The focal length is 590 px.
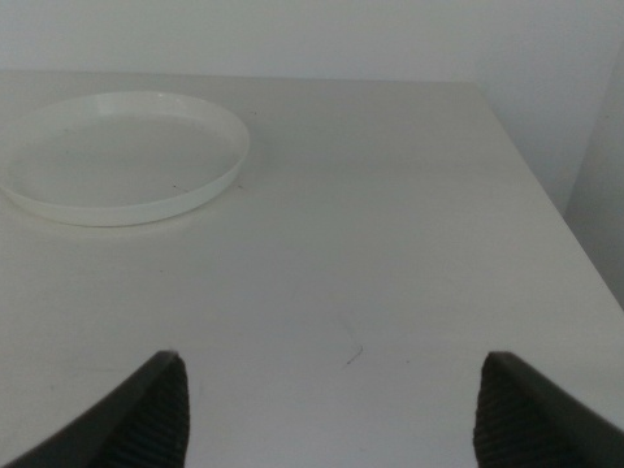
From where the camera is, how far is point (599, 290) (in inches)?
14.07

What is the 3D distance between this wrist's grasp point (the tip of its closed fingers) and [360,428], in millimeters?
167

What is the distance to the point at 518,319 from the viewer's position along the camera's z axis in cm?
33.5

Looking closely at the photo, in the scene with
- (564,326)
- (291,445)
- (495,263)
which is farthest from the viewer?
(495,263)

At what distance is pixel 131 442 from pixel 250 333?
0.773 ft

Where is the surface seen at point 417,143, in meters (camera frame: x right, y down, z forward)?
(0.090, -0.077, 0.504)

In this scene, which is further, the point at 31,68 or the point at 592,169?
the point at 592,169

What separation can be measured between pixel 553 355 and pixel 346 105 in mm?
322

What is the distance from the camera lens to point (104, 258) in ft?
1.200

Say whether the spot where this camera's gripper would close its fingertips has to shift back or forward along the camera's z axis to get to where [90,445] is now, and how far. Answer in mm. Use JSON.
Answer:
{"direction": "back", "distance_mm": 40}

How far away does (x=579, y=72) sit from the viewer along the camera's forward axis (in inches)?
24.14

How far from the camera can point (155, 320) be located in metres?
0.324

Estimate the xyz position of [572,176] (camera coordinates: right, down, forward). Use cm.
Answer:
(30.1, -6.7, 68.6)

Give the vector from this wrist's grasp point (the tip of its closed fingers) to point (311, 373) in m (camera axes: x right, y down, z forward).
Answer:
(-0.006, 0.039, 0.179)

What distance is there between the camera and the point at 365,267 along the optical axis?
1.205 feet

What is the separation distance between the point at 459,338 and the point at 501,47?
384mm

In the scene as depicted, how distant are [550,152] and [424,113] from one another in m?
0.202

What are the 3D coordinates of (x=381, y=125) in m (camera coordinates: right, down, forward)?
(0.062, -0.098, 0.529)

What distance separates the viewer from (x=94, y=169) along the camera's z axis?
448 mm

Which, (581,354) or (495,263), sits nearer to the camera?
(581,354)

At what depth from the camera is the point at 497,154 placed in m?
0.491

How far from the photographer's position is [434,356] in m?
0.310

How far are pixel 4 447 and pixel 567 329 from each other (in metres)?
0.289

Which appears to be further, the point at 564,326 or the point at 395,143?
the point at 395,143

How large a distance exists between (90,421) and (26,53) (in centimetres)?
60.6

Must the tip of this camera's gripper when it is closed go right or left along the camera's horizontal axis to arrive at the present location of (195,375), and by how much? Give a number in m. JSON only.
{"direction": "left", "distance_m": 0.064}

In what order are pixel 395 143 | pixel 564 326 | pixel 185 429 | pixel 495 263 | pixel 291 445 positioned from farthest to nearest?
pixel 395 143
pixel 495 263
pixel 564 326
pixel 291 445
pixel 185 429
